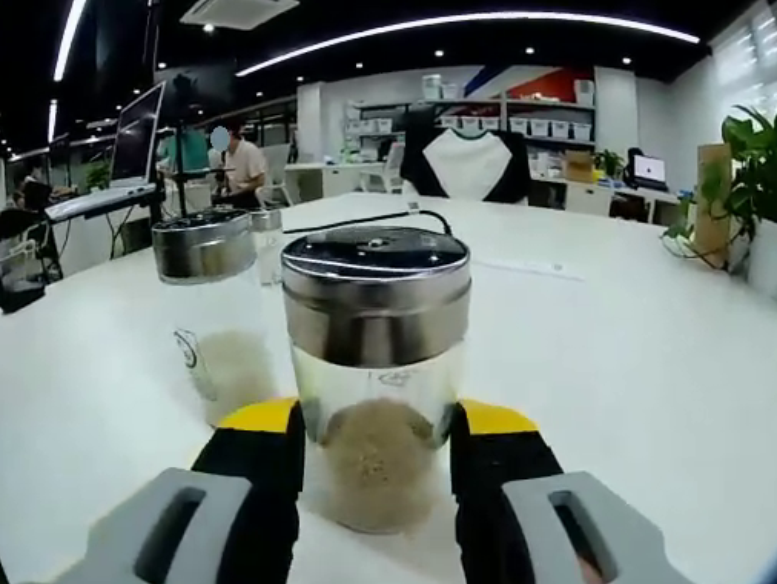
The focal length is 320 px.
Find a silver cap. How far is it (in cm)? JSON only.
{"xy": [375, 295], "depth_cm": 7.0}
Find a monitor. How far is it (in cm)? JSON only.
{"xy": [132, 159], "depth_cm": 59.9}
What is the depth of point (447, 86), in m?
4.708
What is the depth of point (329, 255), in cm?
8.0
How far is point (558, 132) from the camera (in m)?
3.918
